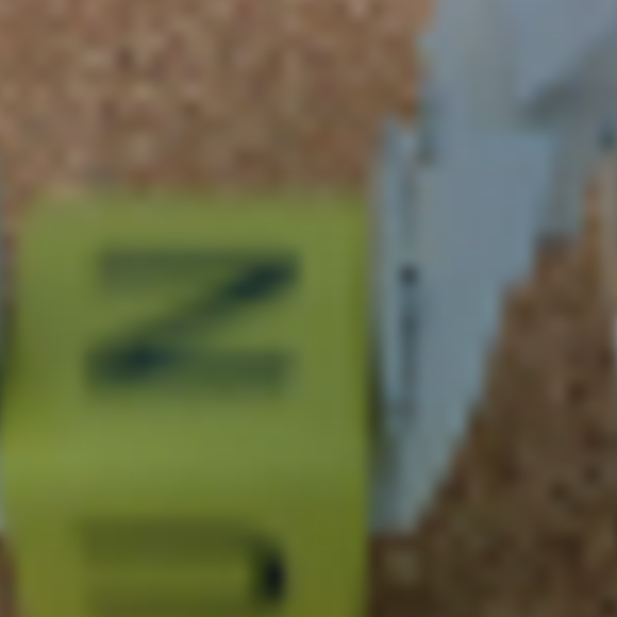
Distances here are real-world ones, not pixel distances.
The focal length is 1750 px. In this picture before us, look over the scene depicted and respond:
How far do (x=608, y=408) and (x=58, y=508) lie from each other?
73 millimetres

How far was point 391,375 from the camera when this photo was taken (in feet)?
0.61

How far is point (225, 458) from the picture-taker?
18.2cm

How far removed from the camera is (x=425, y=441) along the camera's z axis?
192mm

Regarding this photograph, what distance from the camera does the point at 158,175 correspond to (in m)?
0.24

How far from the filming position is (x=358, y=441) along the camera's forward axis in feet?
0.60

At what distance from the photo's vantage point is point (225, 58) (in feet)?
0.83

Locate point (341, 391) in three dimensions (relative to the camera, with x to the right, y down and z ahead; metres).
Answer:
(0.004, 0.009, 0.186)

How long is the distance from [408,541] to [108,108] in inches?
3.14

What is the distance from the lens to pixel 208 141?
0.24m

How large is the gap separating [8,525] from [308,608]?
0.04m

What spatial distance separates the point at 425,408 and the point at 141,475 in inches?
1.22

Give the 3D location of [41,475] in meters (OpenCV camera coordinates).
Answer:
(-0.028, 0.018, 0.183)

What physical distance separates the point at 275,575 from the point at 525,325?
52 mm

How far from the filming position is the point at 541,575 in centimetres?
20.6

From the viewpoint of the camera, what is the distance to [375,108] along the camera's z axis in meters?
0.25

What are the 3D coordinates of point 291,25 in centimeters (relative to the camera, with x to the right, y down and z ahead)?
(-0.3, -4.1, 25.8)

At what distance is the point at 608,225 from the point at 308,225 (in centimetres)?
5.8
